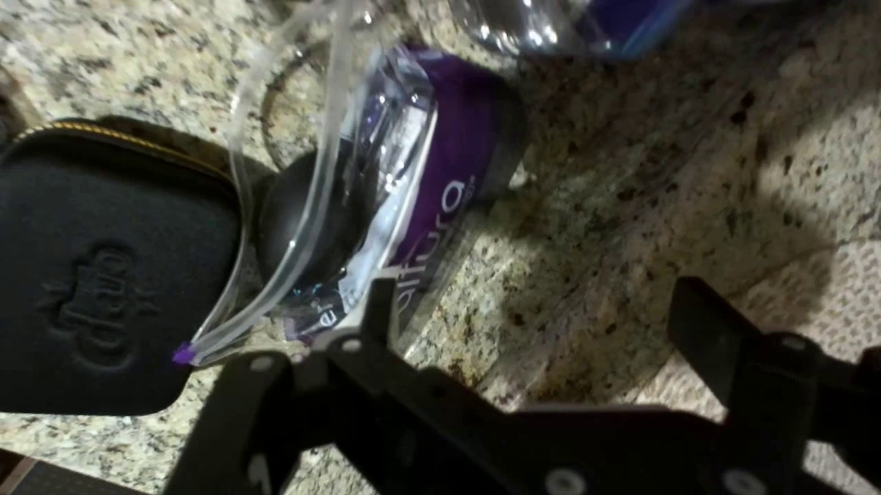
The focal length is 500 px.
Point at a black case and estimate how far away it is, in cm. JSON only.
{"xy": [120, 224], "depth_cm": 22.0}
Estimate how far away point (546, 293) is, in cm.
30.6
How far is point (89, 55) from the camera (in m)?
0.24
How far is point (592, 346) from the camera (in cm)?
27.2
